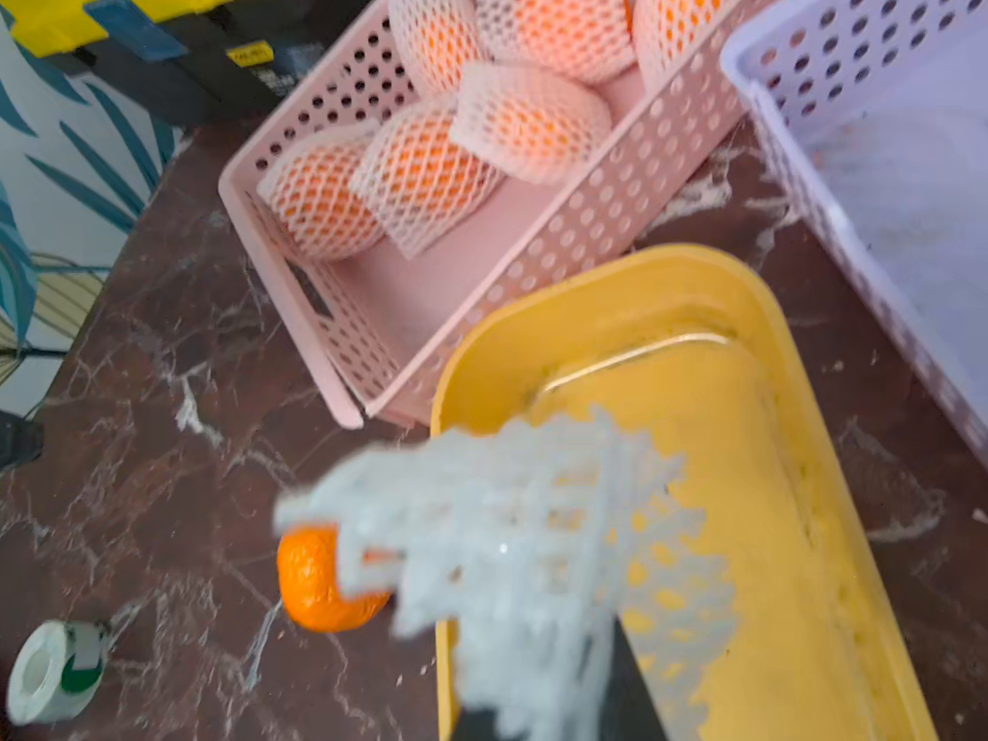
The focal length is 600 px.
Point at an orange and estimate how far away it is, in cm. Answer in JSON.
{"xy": [315, 602], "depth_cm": 29.2}
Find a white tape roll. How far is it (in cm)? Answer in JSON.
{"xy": [60, 662], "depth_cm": 38.5}
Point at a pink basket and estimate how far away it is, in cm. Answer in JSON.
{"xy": [381, 313], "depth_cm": 41.9}
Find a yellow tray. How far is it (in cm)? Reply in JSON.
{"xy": [659, 339], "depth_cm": 31.6}
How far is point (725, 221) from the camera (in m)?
0.337
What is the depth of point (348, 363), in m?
0.326
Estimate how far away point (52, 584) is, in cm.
46.1
